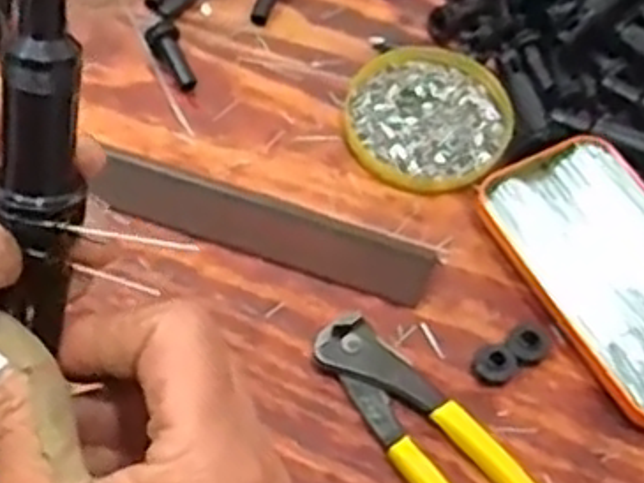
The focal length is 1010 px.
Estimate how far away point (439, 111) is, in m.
0.520
